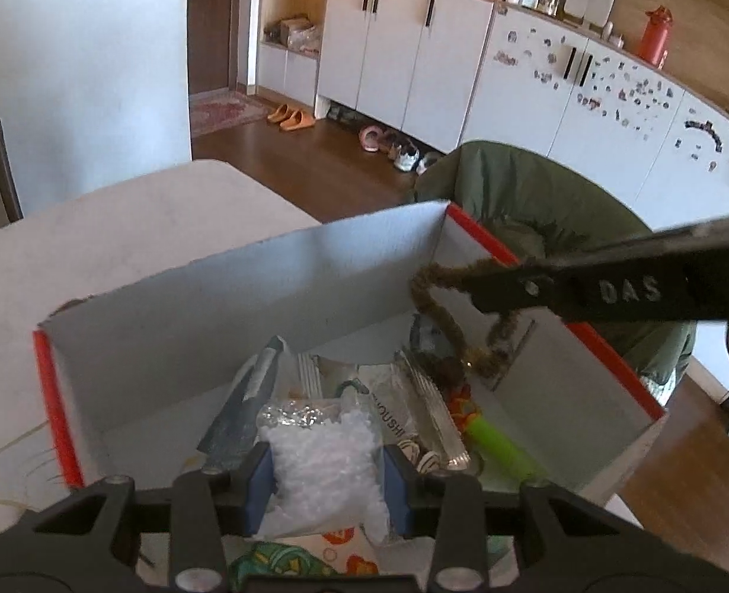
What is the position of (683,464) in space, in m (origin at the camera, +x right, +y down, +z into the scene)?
(1.169, 0.551, 1.208)

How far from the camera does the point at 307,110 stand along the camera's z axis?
8.226ft

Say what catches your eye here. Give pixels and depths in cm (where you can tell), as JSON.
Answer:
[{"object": "bead bracelet", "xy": [439, 315]}, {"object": "red-edged white cardboard box", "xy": [233, 296], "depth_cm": 25.3}]

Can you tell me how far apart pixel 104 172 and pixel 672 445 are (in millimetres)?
2056

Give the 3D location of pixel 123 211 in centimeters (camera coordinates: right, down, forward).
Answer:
(-25.8, -9.9, 42.6)

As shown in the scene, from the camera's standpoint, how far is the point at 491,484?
0.883 ft

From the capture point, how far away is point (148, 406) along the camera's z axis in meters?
0.259

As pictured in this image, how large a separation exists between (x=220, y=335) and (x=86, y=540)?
8.31 inches

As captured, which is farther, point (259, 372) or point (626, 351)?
point (626, 351)

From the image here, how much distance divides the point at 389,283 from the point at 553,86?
1588mm

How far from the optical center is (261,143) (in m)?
2.240

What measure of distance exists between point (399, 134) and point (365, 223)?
6.931 feet

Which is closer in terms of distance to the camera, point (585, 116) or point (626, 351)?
point (626, 351)

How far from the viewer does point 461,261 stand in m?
0.319

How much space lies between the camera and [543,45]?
143.0cm

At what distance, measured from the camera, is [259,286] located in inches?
10.25

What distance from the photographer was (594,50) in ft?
4.266

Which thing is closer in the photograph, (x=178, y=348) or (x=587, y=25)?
(x=178, y=348)
